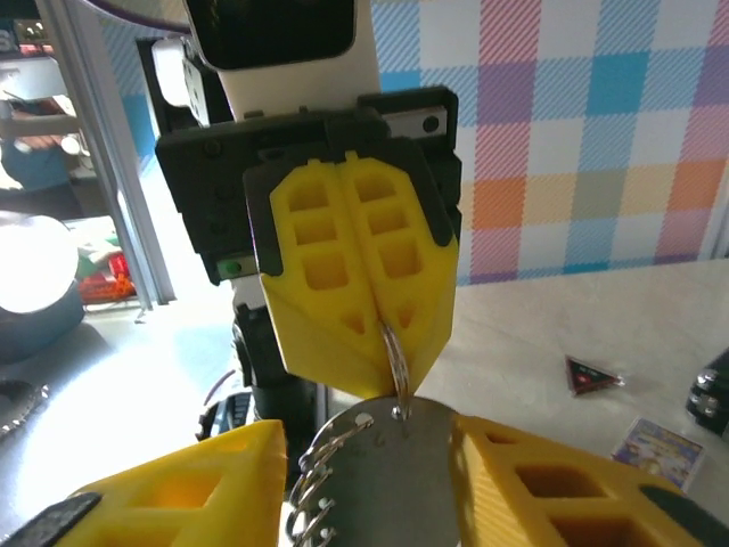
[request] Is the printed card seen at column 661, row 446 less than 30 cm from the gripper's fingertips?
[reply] No
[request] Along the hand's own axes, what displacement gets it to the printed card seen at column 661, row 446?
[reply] Right: 28.0 cm, down: 25.4 cm, forward: 23.5 cm
